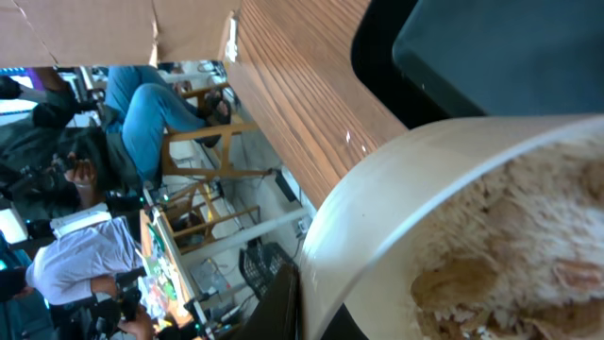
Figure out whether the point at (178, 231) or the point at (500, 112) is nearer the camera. the point at (500, 112)
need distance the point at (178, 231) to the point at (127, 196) about 0.93 m
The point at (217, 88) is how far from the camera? about 1.90 m
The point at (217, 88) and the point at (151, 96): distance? about 0.62 m
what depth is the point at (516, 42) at about 0.19 m
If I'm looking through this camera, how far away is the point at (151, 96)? about 1.32 m
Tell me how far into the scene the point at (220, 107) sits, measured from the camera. about 1.85 m
